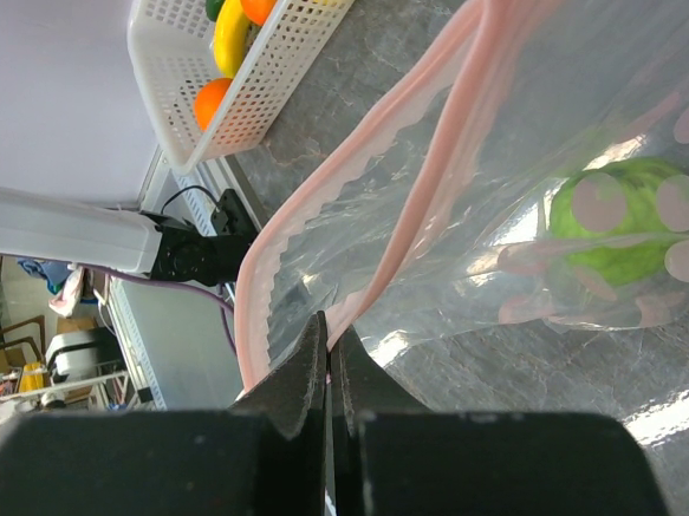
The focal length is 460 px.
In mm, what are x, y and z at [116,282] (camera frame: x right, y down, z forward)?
(-494, 54, 988)

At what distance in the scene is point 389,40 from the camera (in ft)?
1.44

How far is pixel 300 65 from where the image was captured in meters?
0.50

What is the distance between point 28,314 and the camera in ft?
13.19

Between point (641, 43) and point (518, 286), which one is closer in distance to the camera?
point (641, 43)

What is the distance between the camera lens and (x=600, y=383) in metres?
0.33

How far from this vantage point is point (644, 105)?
29.5 centimetres

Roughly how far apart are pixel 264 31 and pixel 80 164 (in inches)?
20.10

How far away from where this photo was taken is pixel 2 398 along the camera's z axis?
108.14 inches

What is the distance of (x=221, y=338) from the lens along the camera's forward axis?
697mm

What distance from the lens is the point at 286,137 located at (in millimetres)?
555

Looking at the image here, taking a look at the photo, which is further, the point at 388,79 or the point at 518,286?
the point at 388,79

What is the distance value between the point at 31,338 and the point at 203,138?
4.30 m

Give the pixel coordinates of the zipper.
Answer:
[440, 168]

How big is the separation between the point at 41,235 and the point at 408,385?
14.69 inches

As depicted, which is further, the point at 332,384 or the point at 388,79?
the point at 388,79

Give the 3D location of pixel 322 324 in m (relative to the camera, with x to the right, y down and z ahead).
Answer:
(-0.006, 0.019, 0.132)

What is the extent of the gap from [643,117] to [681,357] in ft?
0.51
